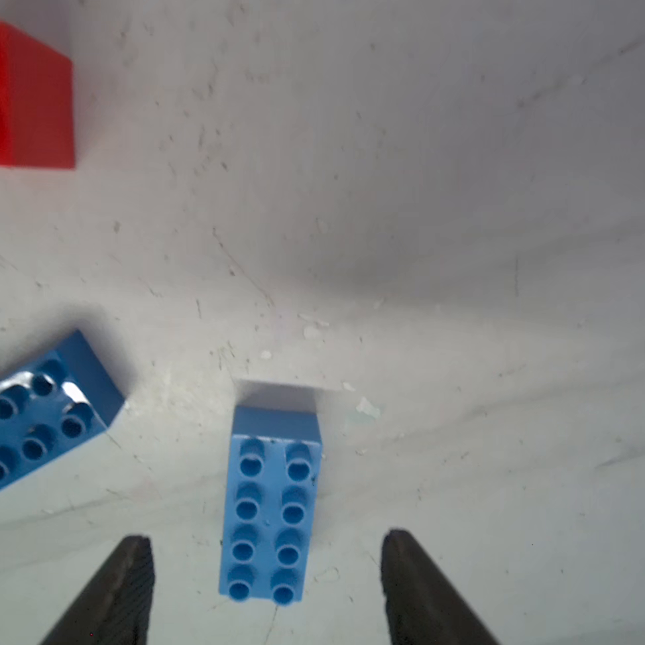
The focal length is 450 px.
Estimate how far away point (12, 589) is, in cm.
19.4
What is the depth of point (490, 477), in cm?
17.9
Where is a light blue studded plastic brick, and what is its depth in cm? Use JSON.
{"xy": [277, 443], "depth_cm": 15.5}
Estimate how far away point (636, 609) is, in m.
0.193
